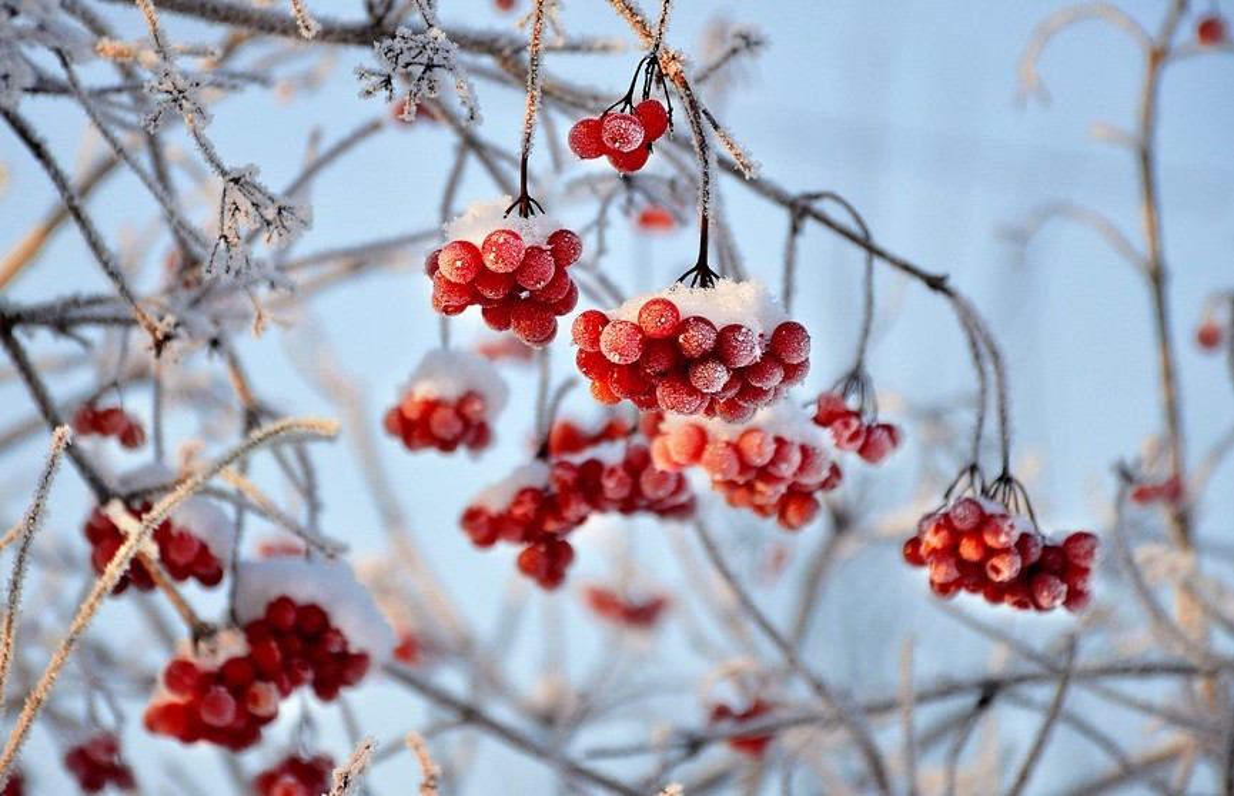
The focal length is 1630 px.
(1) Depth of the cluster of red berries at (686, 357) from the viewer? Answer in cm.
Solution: 36.6 centimetres
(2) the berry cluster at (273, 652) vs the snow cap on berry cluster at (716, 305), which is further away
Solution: the berry cluster
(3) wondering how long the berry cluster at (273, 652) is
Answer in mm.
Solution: 73 millimetres
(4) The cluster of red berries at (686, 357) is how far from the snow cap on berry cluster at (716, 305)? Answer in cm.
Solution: 1.4 centimetres
